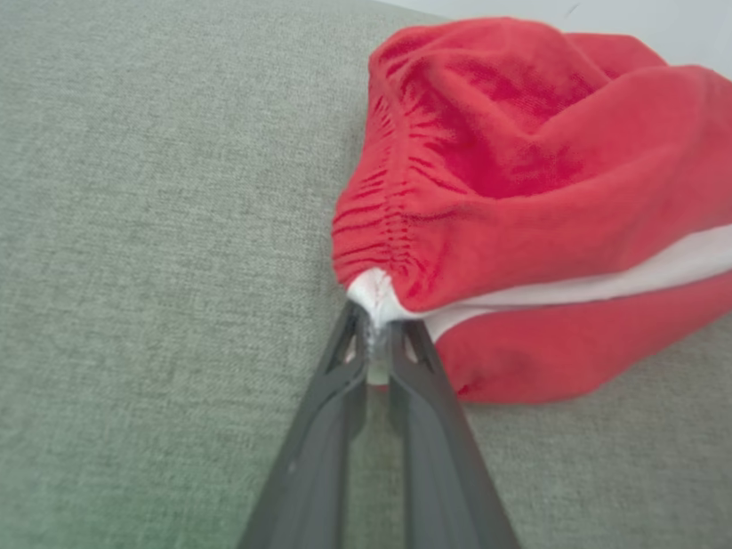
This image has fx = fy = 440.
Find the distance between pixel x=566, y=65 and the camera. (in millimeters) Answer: Around 134 millimeters.
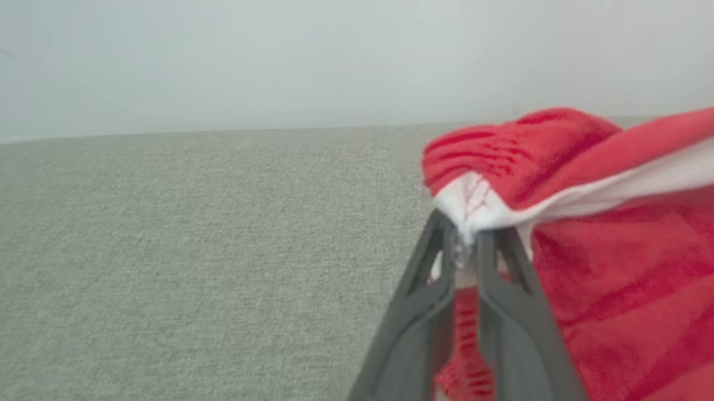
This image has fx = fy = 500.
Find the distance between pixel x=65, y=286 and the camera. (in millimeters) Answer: Around 220 millimeters.
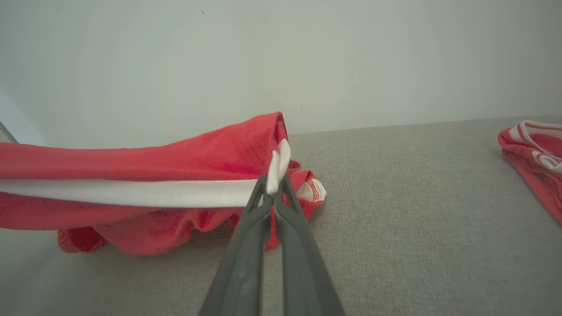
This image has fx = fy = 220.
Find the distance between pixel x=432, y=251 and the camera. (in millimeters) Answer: Around 165 millimeters.
